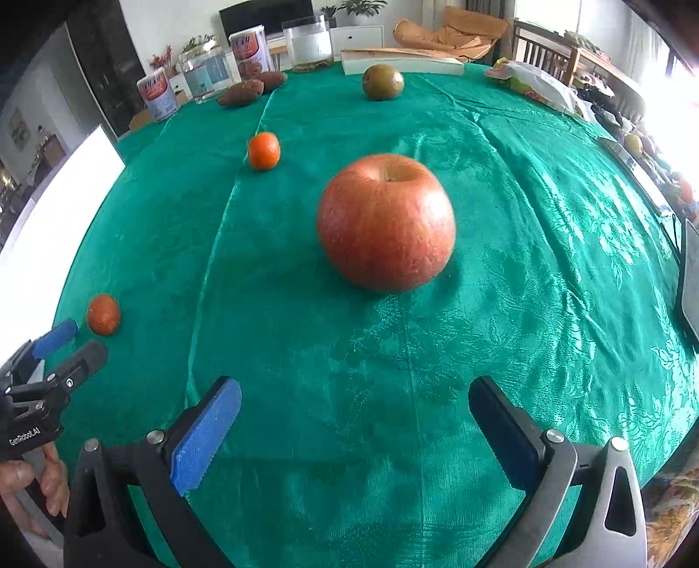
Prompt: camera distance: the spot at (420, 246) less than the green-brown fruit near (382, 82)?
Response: Yep.

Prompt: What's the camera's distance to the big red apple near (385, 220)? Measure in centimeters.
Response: Approximately 10.0 centimeters.

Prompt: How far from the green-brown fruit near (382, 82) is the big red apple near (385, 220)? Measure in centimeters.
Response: Approximately 25.2 centimeters.

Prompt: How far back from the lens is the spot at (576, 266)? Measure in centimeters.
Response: Approximately 14.0 centimeters.

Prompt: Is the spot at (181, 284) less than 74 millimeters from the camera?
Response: Nope.

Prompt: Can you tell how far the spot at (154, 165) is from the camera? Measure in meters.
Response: Approximately 0.257 meters.

